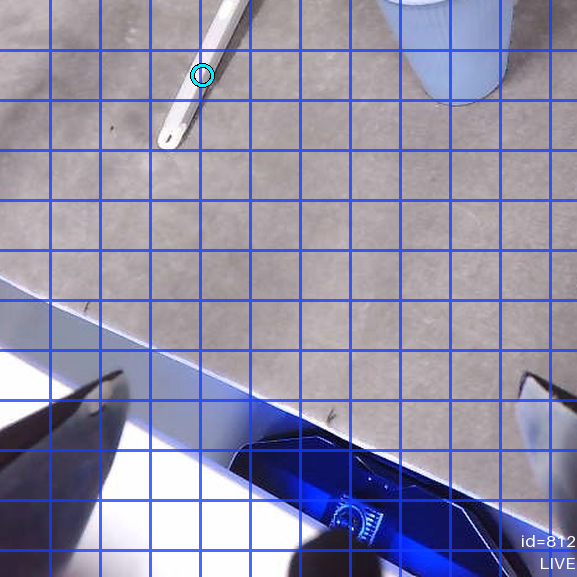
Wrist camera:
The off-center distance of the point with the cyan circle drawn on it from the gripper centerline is 95 millimeters to the left.
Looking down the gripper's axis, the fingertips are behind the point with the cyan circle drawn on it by 351 millimeters.
